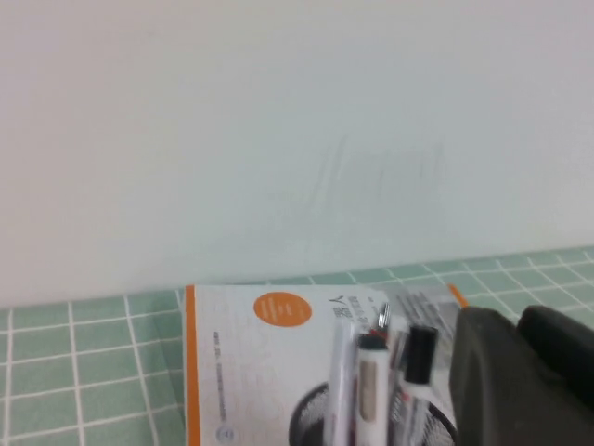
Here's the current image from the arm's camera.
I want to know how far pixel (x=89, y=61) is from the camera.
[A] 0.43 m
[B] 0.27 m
[A] 0.43 m
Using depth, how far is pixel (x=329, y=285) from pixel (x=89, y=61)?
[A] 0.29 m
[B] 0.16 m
[A] 0.29 m
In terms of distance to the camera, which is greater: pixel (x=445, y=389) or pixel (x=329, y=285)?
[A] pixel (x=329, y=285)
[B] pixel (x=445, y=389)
[A] pixel (x=329, y=285)
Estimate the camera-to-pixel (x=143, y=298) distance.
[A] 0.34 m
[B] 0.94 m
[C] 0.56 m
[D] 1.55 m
[C] 0.56 m
